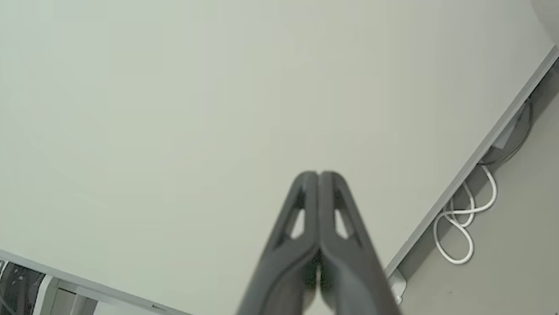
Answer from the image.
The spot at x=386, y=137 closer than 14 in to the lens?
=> No.
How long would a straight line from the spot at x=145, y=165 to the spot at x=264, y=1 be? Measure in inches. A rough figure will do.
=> Roughly 15 in.
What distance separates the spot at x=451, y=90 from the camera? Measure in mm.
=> Roughly 725 mm.
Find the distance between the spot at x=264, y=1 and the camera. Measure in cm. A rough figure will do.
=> Roughly 67 cm.
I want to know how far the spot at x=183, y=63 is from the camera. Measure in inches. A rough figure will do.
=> Roughly 29 in.
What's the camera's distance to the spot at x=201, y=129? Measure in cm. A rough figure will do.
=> Roughly 78 cm.
